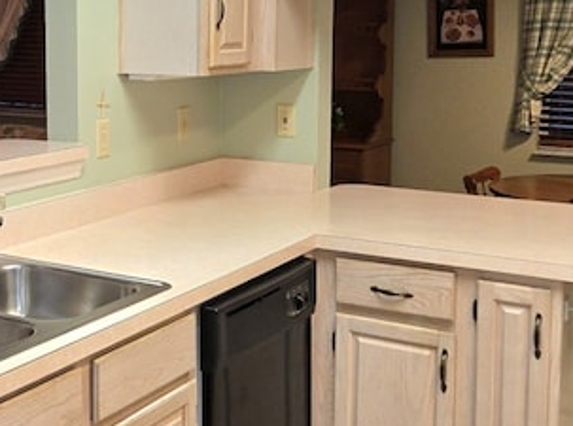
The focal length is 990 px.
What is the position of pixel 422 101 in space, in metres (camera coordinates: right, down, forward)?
(0.81, -0.66, 5.80)

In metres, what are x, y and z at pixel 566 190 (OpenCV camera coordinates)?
(1.25, -0.10, 4.39)

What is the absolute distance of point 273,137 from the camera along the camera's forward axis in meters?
3.38

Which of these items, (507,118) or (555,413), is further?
(507,118)

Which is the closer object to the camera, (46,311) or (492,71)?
(46,311)

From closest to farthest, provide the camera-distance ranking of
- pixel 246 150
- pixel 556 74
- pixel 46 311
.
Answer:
1. pixel 46 311
2. pixel 246 150
3. pixel 556 74

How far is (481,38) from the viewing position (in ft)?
18.1

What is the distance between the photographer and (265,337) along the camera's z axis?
8.21 ft

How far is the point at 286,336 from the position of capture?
8.65ft

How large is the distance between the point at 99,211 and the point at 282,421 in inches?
31.2

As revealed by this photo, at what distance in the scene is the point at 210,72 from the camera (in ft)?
9.36

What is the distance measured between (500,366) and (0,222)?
4.17 feet

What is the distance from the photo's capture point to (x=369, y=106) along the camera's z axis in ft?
19.4

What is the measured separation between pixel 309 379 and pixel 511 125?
3.14m

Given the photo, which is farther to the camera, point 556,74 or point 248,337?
point 556,74

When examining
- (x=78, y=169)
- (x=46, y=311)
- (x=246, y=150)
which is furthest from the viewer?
(x=246, y=150)

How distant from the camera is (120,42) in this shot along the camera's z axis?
2.90 meters

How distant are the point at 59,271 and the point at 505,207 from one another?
1468 mm

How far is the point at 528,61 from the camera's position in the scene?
538cm

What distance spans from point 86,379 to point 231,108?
1657mm

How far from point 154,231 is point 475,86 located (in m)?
3.32

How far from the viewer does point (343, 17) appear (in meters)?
5.84

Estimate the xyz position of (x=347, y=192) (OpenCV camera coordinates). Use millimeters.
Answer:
(205, -72, 3357)
